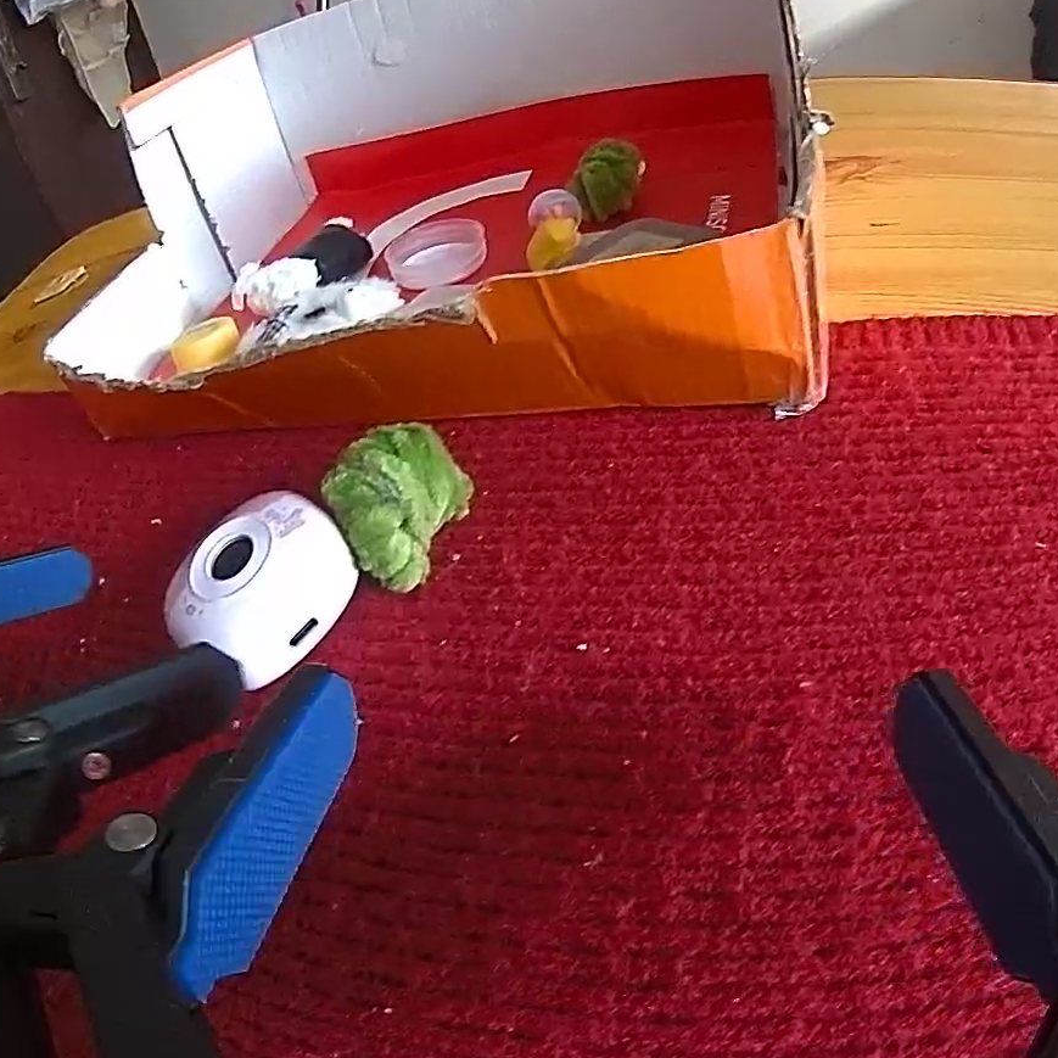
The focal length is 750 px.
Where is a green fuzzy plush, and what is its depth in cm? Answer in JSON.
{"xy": [398, 482], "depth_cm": 17.8}
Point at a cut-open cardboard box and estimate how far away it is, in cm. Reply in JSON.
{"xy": [703, 323], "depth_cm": 17.6}
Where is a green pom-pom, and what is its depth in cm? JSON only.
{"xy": [609, 174], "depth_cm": 27.9}
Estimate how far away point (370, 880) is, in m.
0.130
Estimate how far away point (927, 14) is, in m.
0.949
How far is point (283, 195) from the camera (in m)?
0.359
